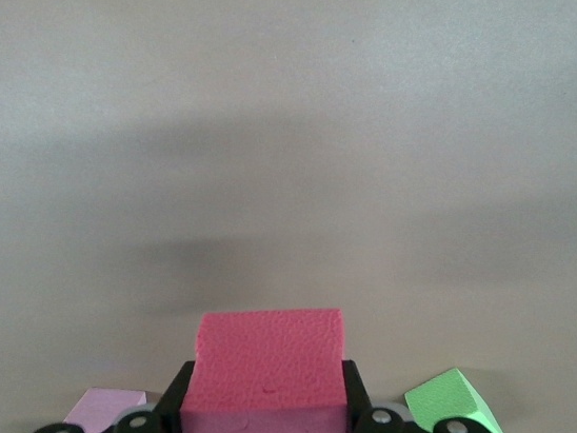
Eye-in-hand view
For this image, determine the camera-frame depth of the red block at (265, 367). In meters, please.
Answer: Around 0.141 meters.
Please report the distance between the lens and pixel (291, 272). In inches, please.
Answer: 14.6 inches or so.
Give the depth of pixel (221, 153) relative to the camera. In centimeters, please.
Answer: It's roughly 34.3 centimeters from the lens.
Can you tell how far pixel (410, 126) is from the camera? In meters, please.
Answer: Roughly 0.327 meters from the viewpoint.
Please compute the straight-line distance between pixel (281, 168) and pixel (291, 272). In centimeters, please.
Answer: I get 9.5 centimeters.
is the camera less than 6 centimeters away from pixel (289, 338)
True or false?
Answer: false
